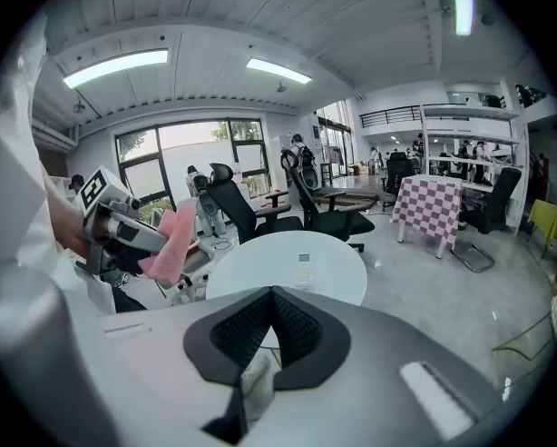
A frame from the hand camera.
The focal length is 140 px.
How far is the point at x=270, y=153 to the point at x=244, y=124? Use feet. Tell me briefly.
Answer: It comes to 3.5 ft.
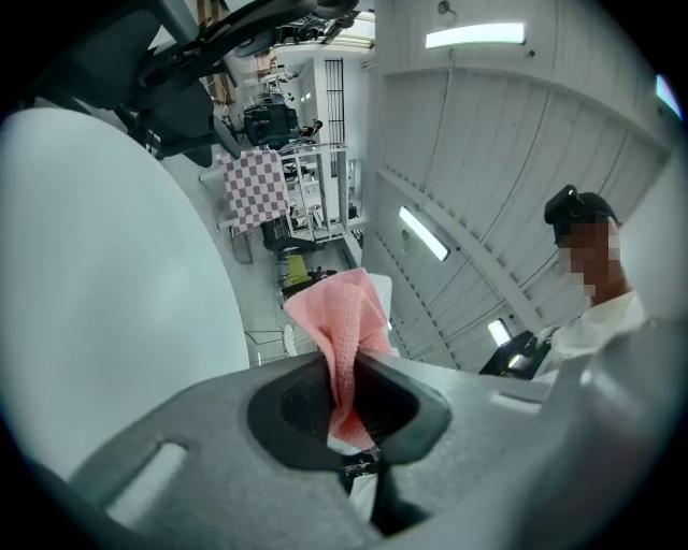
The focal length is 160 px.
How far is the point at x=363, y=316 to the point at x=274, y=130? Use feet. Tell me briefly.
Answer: It comes to 10.8 ft.
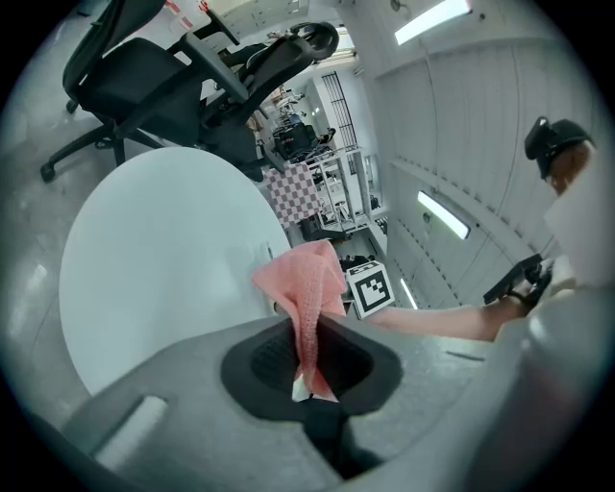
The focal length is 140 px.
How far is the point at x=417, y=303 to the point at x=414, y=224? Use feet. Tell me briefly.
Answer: It comes to 8.6 ft.
